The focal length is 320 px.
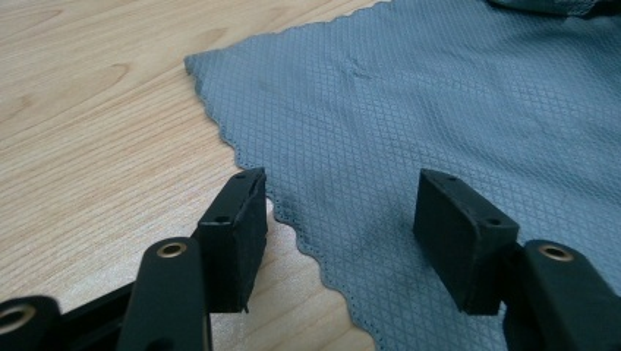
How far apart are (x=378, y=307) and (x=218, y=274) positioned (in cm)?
5.2

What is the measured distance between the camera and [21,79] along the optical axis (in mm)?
145

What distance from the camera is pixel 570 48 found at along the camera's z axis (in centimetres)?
15.8

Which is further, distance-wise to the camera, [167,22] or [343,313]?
[167,22]

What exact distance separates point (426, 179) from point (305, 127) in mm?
60

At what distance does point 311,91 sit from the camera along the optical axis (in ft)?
0.47

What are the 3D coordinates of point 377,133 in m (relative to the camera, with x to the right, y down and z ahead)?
(0.027, -0.017, 0.130)

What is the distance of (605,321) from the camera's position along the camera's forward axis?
1.89 inches

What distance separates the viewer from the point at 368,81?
0.15 meters

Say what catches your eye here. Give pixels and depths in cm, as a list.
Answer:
- cloth [409, 110]: 13.7 cm

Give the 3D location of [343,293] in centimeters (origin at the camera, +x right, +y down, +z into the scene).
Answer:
(1.0, 3.6, 9.8)

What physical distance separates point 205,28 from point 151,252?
13.9cm

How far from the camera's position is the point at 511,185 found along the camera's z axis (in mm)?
118

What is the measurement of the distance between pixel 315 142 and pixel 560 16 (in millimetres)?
158

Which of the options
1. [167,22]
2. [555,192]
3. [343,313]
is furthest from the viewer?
[167,22]

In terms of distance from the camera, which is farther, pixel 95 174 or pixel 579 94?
pixel 579 94

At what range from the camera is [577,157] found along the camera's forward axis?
12.4 cm

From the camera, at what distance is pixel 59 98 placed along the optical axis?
13.9cm
